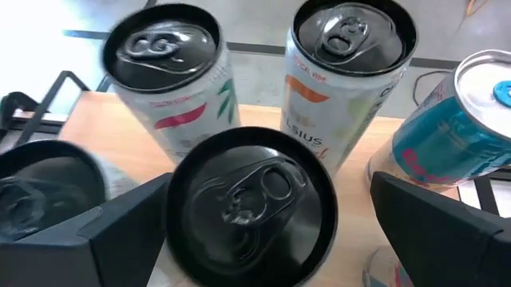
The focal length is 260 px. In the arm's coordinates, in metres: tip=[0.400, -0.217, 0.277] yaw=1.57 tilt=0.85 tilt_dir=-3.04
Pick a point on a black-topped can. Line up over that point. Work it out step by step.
Black-topped can: at (251, 202)
Spot straight below the gripper: (279, 187)
Gap right in the image: about -0.009 m
Gap up in the image: about -0.011 m
Image right, in the arm's axes = (cos(yaw), sin(yaw)) = (cos(1.57), sin(1.57)) = (0.001, 1.000)
Image up, in the arm's axes = (-sin(yaw), cos(yaw)) = (-1.000, 0.001)
Move = gap right * image right + gap up * image up = -0.009 * (0.001, 1.000) + (-0.011) * (-1.000, 0.001) = (0.011, -0.009) m
Target = tip + move = (0.400, -0.217) + (0.011, -0.009) = (0.411, -0.226) m
Length of the move = sqrt(0.011^2 + (-0.009)^2) = 0.014 m
Lined up to begin with (within 0.02 m)? 0.014 < 0.02, so yes
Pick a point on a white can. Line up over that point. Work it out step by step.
White can: at (163, 72)
Spot straight below the gripper: (279, 187)
Gap right in the image: about -0.046 m
Gap up in the image: about 0.042 m
Image right, in the arm's axes = (cos(yaw), sin(yaw)) = (cos(1.57), sin(1.57)) = (0.001, 1.000)
Image up, in the arm's axes = (-sin(yaw), cos(yaw)) = (-1.000, 0.001)
Move = gap right * image right + gap up * image up = -0.046 * (0.001, 1.000) + 0.042 * (-1.000, 0.001) = (-0.042, -0.046) m
Target = tip + move = (0.400, -0.217) + (-0.042, -0.046) = (0.358, -0.263) m
Length of the move = sqrt((-0.042)^2 + (-0.046)^2) = 0.062 m
Lined up to begin with (within 0.02 m)? 0.062 >= 0.02, so no
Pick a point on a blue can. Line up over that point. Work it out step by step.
Blue can: at (456, 119)
Spot straight below the gripper: (279, 187)
Gap right in the image: about 0.084 m
Gap up in the image: about 0.032 m
Image right, in the arm's axes = (cos(yaw), sin(yaw)) = (cos(1.57), sin(1.57)) = (0.001, 1.000)
Image up, in the arm's axes = (-sin(yaw), cos(yaw)) = (-1.000, 0.001)
Move = gap right * image right + gap up * image up = 0.084 * (0.001, 1.000) + 0.032 * (-1.000, 0.001) = (-0.032, 0.084) m
Target = tip + move = (0.400, -0.217) + (-0.032, 0.084) = (0.368, -0.133) m
Length of the move = sqrt((-0.032)^2 + 0.084^2) = 0.090 m
Lined up to begin with (within 0.02 m)? 0.090 >= 0.02, so no
